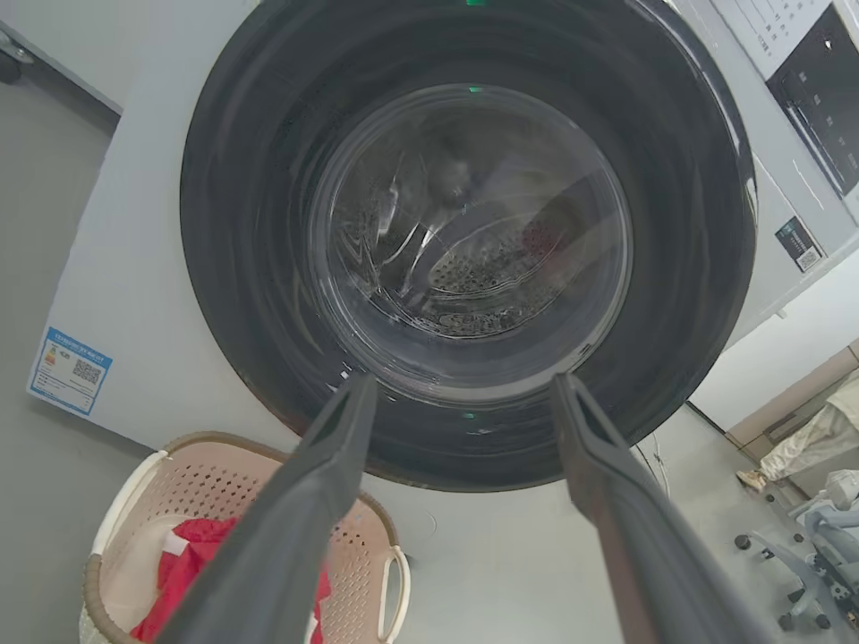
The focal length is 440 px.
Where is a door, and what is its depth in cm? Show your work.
Pixel: (257, 223)
Endpoints: (183, 246), (753, 246)
Span in the image = 753 - 183 = 570 px
Actual span ≈ 44.3 cm
Depth = focal length · actual span / span in the image = 440 · 44.3 / 570 = 34.2 cm
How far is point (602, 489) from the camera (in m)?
0.071
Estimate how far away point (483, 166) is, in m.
0.390
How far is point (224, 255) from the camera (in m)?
0.351
